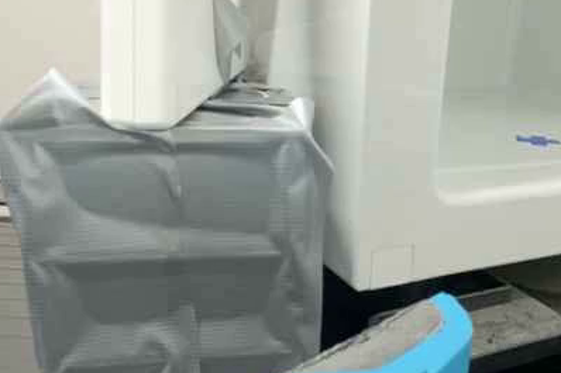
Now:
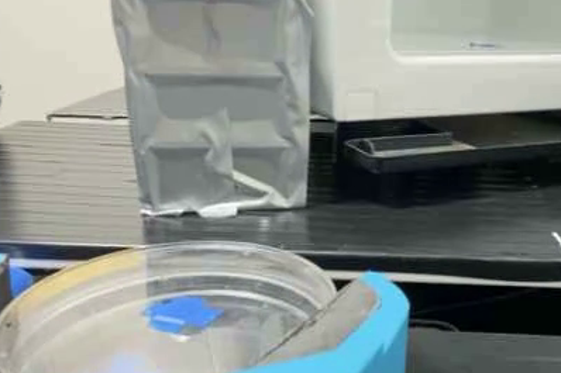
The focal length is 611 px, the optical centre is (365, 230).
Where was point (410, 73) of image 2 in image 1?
[460, 216]
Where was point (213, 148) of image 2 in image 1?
[170, 363]
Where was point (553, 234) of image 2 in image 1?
out of view
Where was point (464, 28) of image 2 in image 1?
[481, 90]
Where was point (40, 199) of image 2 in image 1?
out of view
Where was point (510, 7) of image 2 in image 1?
[538, 68]
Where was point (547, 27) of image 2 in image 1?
out of view
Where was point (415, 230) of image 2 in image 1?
out of view
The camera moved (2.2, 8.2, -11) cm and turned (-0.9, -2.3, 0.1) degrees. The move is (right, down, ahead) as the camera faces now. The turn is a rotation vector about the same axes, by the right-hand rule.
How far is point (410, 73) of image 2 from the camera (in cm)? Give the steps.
Match in image 1: (460, 216)
Lens distortion: small
With the camera's turn undone = (460, 216) rotated by (0.9, 2.3, -0.1) degrees = (485, 206)
Parallax in y = 206 - 73 = 133 px
Pixels from centre = 206 - 230 = -24 px
Depth = (focal length * move down - pixels from centre * move ahead) / parallax = (611 * 8.2 - (-24) * (-11)) / 133 = (5010.2 - 264) / 133 = 4746.2 / 133 = 35.7 cm
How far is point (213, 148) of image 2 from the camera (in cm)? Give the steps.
Match in image 1: (170, 363)
Lens distortion: small
With the camera's turn undone = (170, 363) rotated by (0.9, 2.3, -0.1) degrees = (198, 352)
Parallax in y = 352 - 148 = 204 px
Pixels from centre = 352 - 230 = 122 px
Depth = (focal length * move down - pixels from centre * move ahead) / parallax = (611 * 8.2 - 122 * (-11)) / 204 = (5010.2 - (-1342)) / 204 = 6352.2 / 204 = 31.1 cm
